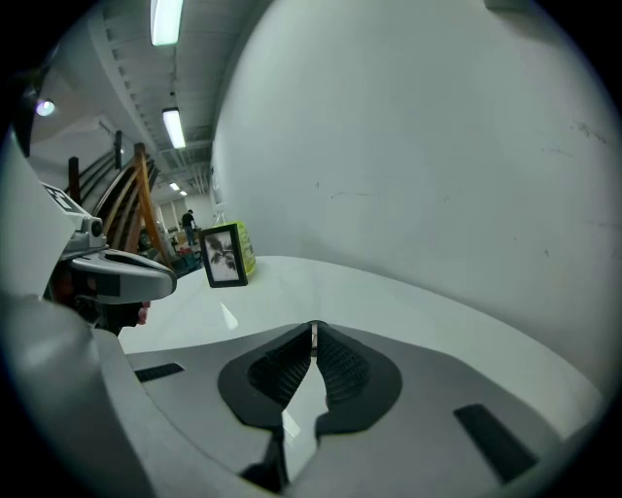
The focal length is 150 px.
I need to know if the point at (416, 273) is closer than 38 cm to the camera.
Yes.
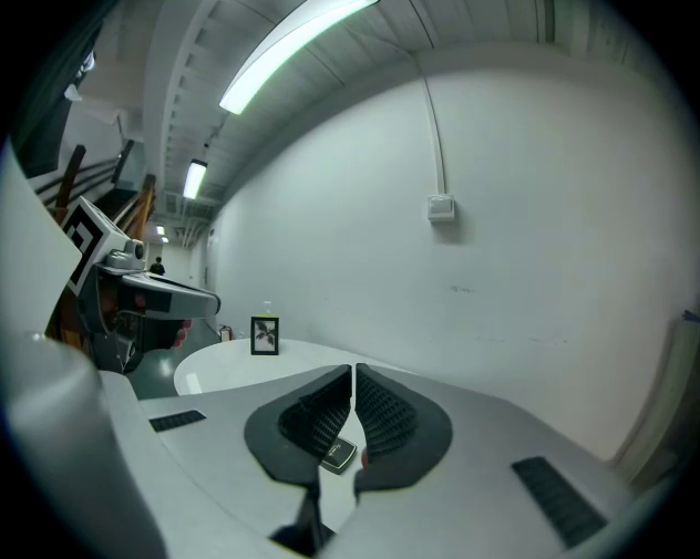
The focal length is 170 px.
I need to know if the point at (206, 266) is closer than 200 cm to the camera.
No.
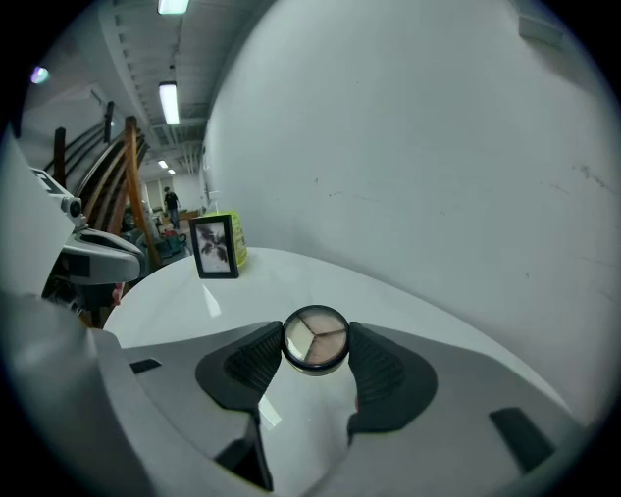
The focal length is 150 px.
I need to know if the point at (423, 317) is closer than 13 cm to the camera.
No.
